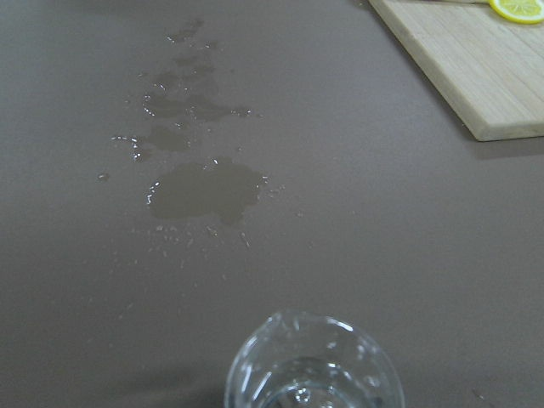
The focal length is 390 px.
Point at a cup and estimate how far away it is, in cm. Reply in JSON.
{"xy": [304, 360], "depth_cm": 16.6}
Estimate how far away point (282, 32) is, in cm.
42.4
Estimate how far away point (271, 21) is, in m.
0.441
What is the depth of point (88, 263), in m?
0.225
